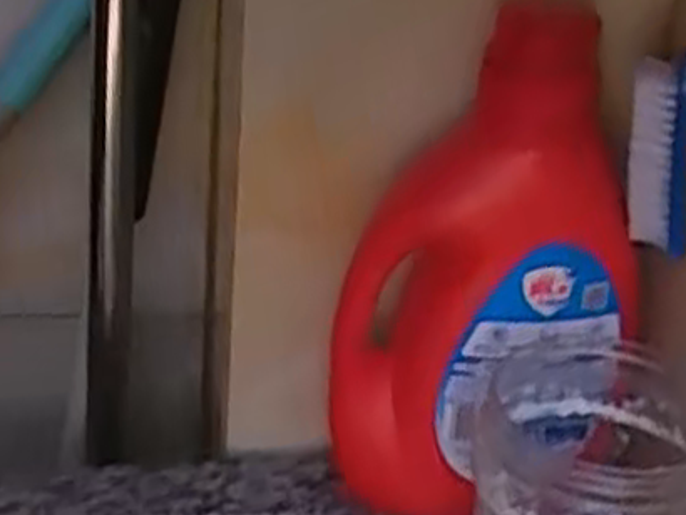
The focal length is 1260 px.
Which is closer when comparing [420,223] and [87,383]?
[420,223]

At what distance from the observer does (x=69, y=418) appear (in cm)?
83.7

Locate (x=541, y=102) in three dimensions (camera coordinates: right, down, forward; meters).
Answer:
(0.084, -0.066, 0.536)

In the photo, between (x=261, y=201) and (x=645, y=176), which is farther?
(x=261, y=201)

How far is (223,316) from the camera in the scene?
2.611 feet

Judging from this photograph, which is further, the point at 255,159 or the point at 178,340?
the point at 178,340

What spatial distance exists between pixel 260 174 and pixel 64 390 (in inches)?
8.56

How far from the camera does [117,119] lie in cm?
79.3

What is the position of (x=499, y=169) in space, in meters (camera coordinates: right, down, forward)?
(0.068, -0.038, 0.549)

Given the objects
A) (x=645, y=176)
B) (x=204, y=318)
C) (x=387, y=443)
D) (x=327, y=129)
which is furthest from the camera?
(x=204, y=318)

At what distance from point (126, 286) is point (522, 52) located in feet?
1.182

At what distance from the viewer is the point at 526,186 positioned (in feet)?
1.813

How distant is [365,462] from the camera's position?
608mm

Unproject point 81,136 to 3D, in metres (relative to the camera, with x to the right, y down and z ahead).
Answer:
(-0.167, -0.077, 0.797)

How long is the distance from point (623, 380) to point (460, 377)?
72mm

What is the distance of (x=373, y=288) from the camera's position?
584 mm

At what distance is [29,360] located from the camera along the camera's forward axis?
0.821m

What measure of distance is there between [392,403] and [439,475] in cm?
3.9

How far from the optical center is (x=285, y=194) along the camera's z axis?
0.732 meters

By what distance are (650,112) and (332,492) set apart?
0.789 feet

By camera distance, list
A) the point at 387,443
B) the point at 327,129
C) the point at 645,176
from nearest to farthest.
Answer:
the point at 645,176, the point at 387,443, the point at 327,129

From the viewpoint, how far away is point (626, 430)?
0.557 meters

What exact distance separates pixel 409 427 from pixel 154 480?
132 mm
